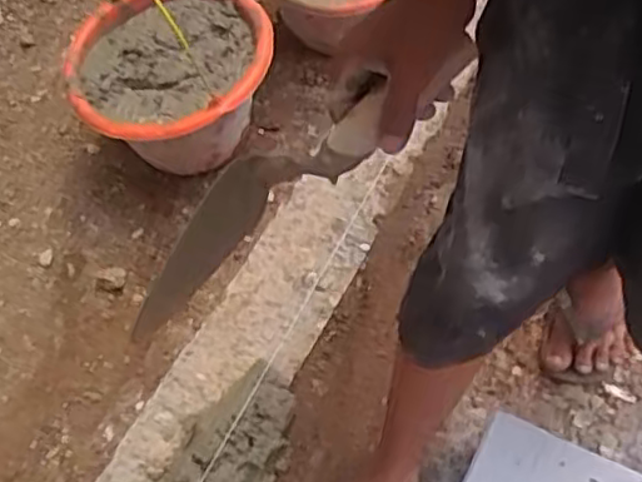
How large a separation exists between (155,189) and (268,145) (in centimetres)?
18.7

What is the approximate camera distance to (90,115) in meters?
1.020

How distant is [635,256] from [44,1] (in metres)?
1.063

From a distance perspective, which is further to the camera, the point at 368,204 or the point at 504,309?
the point at 368,204

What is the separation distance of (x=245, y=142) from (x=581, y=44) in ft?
2.383

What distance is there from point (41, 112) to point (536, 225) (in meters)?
0.925

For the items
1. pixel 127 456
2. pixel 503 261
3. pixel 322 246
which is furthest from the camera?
pixel 322 246

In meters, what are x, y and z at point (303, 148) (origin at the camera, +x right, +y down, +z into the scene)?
(-0.027, -0.142, 1.189)

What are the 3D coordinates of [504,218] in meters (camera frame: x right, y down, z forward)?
(0.134, -0.016, 0.574)

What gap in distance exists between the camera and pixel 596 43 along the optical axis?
0.522m

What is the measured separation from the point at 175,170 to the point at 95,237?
156 millimetres

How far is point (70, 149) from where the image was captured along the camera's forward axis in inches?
47.36

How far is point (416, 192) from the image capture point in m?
1.146

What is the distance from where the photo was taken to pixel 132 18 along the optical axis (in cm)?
110.3

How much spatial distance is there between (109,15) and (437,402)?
0.708m

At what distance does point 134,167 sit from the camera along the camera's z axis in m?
1.185

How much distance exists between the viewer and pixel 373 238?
1.122m

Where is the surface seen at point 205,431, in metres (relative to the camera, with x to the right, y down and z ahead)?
(-0.140, 0.231, 0.936)

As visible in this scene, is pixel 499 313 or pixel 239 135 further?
pixel 239 135

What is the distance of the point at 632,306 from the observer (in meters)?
0.763

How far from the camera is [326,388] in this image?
1.014m

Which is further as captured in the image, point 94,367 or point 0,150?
point 0,150

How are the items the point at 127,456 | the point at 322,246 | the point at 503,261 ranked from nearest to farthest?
1. the point at 503,261
2. the point at 127,456
3. the point at 322,246
